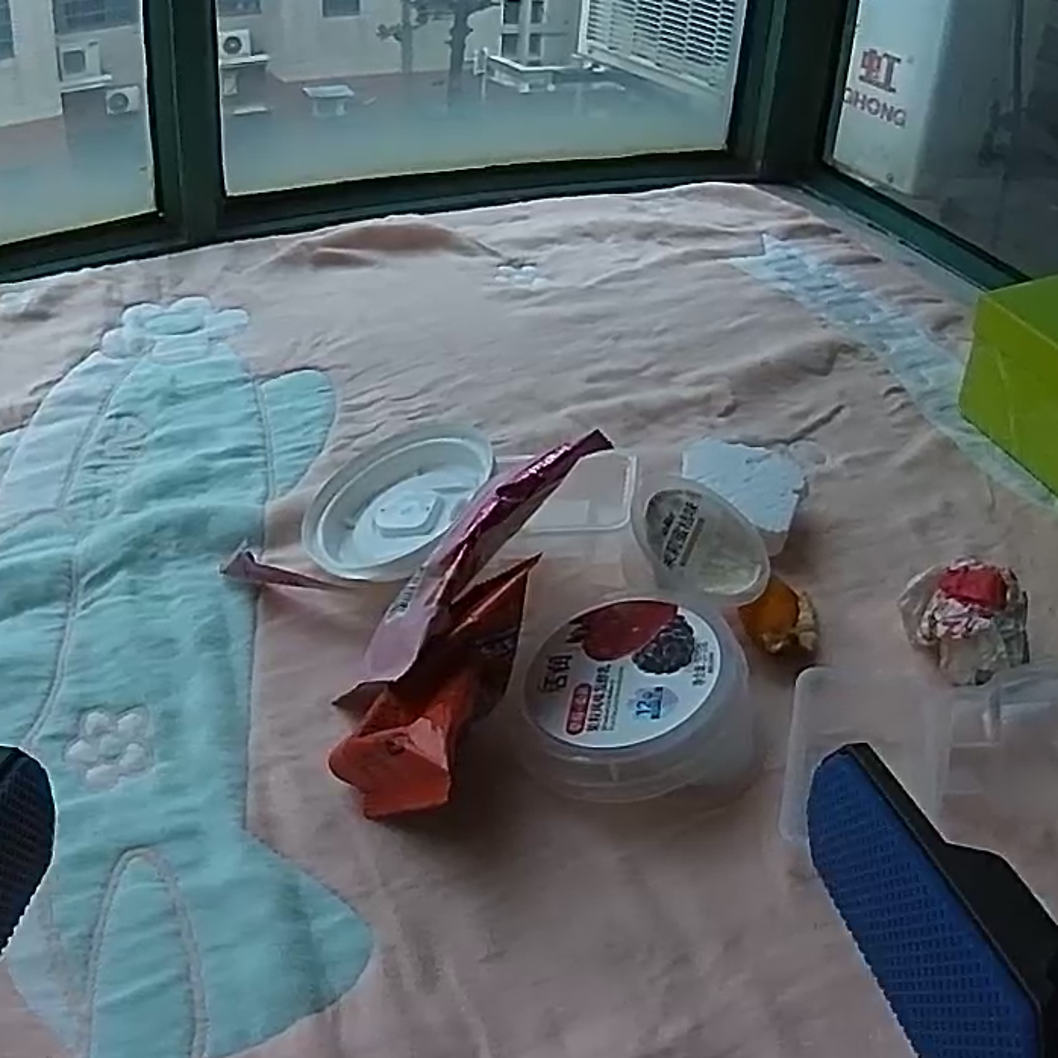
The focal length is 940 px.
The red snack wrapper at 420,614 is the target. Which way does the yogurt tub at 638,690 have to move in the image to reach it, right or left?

left

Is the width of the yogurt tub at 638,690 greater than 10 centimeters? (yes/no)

no

